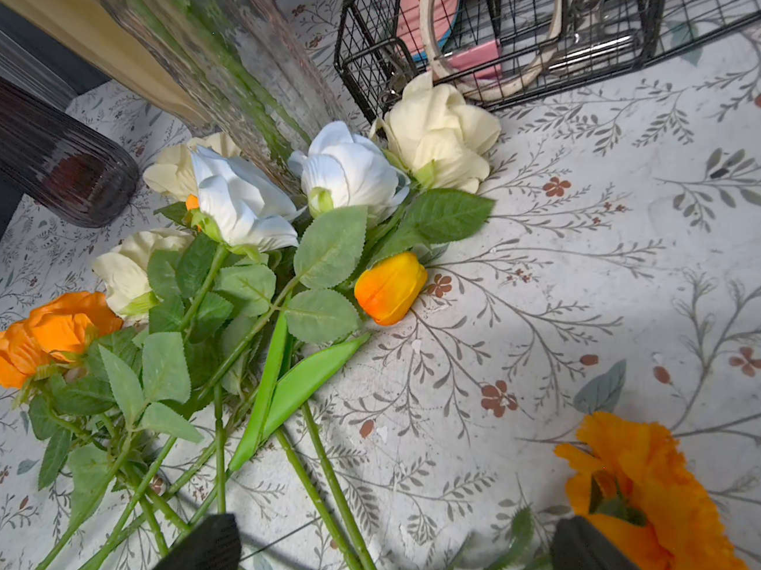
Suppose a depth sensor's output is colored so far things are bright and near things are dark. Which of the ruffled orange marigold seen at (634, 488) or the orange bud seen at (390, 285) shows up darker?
The ruffled orange marigold.
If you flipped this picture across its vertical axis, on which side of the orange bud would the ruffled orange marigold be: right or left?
Left.
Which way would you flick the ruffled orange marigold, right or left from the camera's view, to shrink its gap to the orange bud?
Left.
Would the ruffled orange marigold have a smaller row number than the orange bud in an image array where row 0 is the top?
No.
